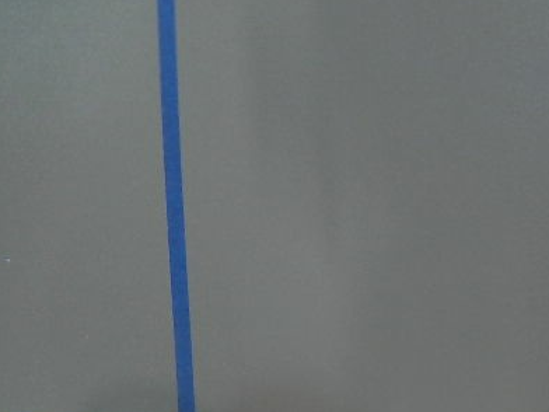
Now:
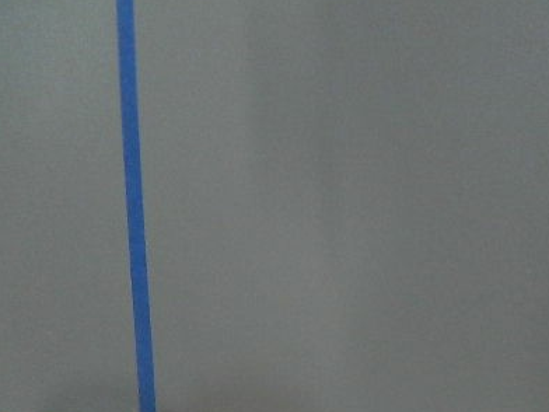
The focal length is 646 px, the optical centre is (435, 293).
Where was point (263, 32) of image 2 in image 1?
[307, 33]
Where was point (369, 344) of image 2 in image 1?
[413, 350]
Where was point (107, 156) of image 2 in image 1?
[146, 158]
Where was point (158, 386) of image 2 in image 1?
[198, 390]
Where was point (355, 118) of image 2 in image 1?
[400, 121]
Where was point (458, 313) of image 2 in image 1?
[505, 320]
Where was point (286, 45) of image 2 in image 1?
[330, 46]
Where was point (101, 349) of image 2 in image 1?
[140, 353]
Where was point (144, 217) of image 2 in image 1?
[184, 221]
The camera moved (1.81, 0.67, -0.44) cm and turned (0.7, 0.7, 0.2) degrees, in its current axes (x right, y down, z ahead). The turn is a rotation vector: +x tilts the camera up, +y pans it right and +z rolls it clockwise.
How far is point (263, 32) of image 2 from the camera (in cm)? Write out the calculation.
Same point in image 1: (307, 33)
Lens distortion: small
With the camera's turn undone = (307, 33) rotated by (-0.7, -0.7, -0.2) degrees = (299, 42)
Disparity in x = 299 - 263 = 36 px
Pixels from centre = 299 - 435 = -136 px
Depth = (focal length · move right - pixels from centre · move ahead) / disparity = (646 · 1.81 - (-136) · (-0.44)) / 36 = (1169.26 - 59.84) / 36 = 1109.42 / 36 = 30.8 cm
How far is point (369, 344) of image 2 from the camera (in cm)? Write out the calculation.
Same point in image 1: (413, 350)
Lens distortion: small
With the camera's turn undone = (413, 350) rotated by (-0.7, -0.7, -0.2) degrees = (405, 358)
Disparity in x = 405 - 369 = 36 px
Pixels from centre = 405 - 435 = -30 px
Depth = (focal length · move right - pixels from centre · move ahead) / disparity = (646 · 1.81 - (-30) · (-0.44)) / 36 = (1169.26 - 13.2) / 36 = 1156.06 / 36 = 32.1 cm
